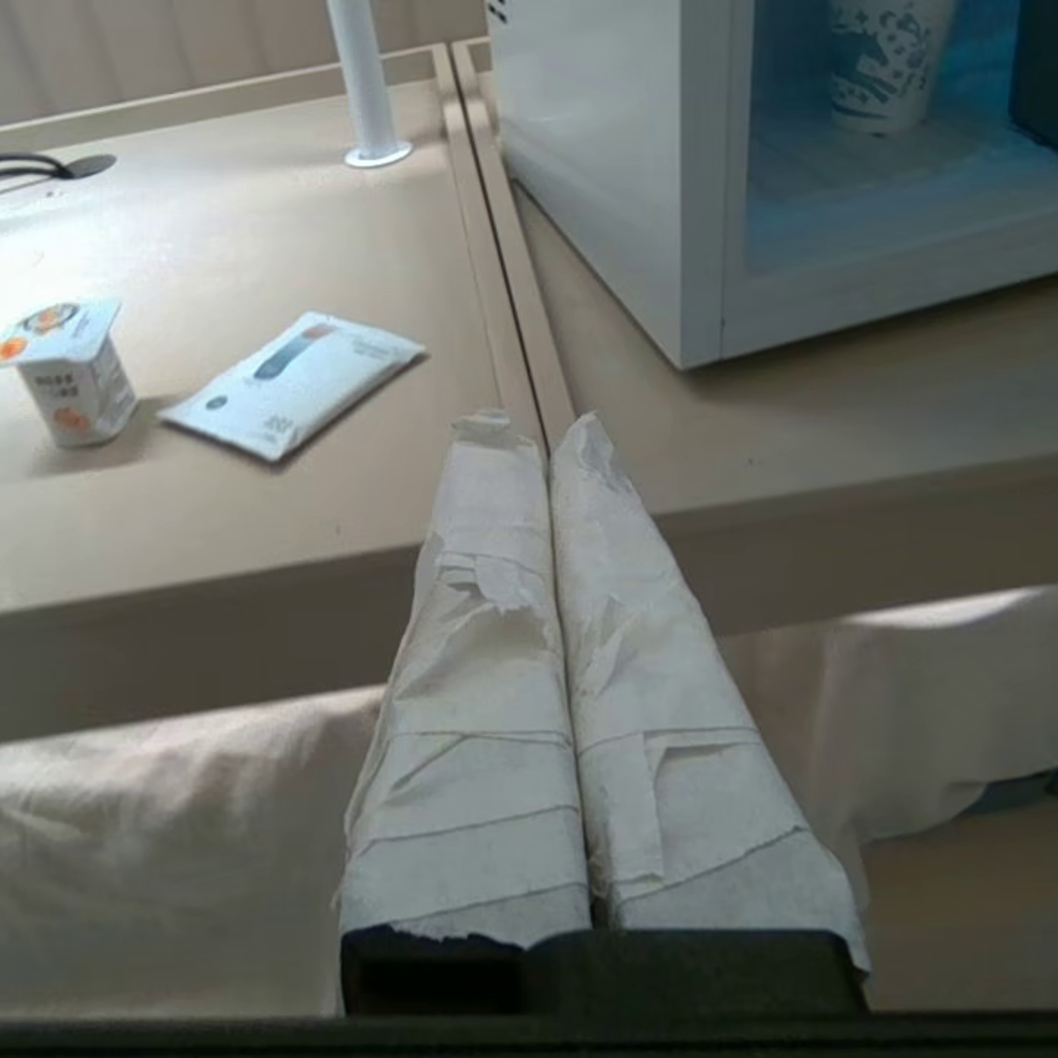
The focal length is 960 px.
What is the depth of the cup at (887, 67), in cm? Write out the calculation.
Physical size ≈ 5.6 cm
Endpoints: (830, 67), (938, 67)
Size in pixels = 938 - 830 = 108 px
Depth = focal length · physical size / size in pixels = 960 · 5.6 / 108 = 49.8 cm
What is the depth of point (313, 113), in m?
0.908
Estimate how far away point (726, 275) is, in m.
0.442
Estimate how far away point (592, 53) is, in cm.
46.3
